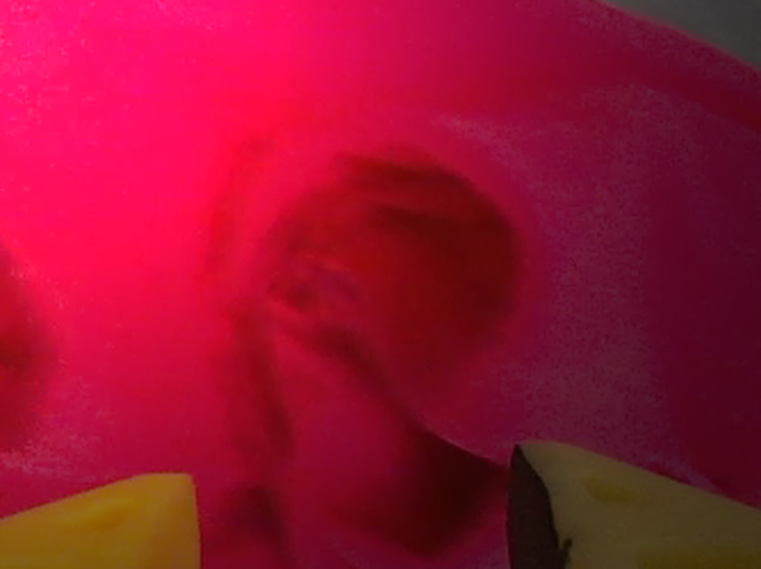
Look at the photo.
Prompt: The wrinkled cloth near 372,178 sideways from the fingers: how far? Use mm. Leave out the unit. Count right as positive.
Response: 4

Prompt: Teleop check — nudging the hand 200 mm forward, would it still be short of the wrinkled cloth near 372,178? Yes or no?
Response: no

